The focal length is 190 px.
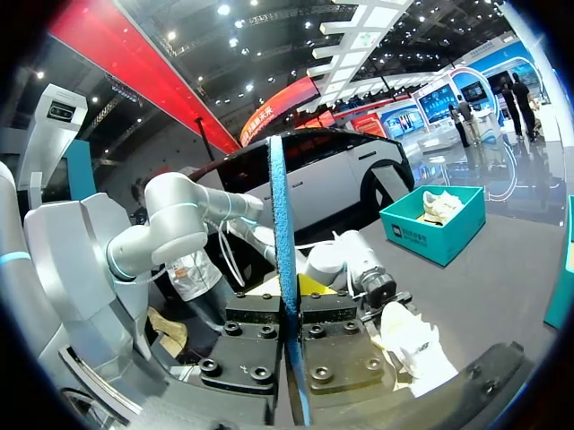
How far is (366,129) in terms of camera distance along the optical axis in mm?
5670

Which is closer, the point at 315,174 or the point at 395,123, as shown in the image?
the point at 315,174

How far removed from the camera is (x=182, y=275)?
1145 millimetres

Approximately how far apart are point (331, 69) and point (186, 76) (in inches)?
182.97

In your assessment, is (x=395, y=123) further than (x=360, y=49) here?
Yes

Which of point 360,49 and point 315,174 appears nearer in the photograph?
point 315,174

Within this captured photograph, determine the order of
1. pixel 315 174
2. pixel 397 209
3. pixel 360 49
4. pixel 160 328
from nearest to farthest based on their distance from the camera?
pixel 397 209 < pixel 160 328 < pixel 315 174 < pixel 360 49

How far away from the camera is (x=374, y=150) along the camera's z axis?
8.749 ft

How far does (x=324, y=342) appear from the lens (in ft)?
0.197

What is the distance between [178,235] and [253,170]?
245.9cm

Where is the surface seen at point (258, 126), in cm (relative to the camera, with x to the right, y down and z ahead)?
(-99.8, -247.1, 547.7)

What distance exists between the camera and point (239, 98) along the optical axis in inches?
213.95

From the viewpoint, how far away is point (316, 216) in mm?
2735

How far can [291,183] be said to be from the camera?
2628 mm

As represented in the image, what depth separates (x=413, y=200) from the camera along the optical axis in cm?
76.5

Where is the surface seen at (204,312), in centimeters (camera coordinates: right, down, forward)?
(-66.3, 80.9, 117.9)

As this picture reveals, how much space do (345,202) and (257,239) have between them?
228.9cm

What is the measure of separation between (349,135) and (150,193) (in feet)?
9.237

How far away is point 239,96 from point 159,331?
253.61 inches

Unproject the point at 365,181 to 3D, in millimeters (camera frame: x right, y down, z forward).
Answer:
(1127, -380, 2714)

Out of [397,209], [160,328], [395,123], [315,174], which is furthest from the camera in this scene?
[395,123]

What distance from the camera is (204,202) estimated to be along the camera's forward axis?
44.4cm

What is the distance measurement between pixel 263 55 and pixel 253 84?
1185 mm
